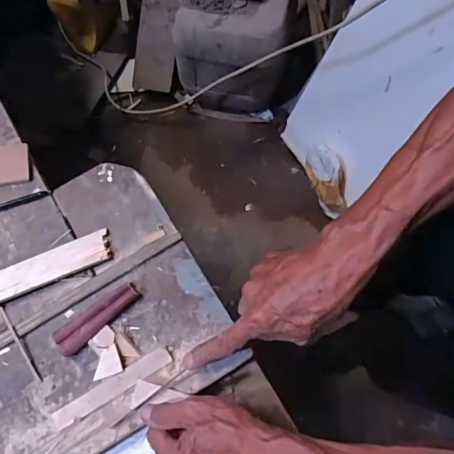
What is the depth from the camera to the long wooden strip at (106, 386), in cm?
43.5
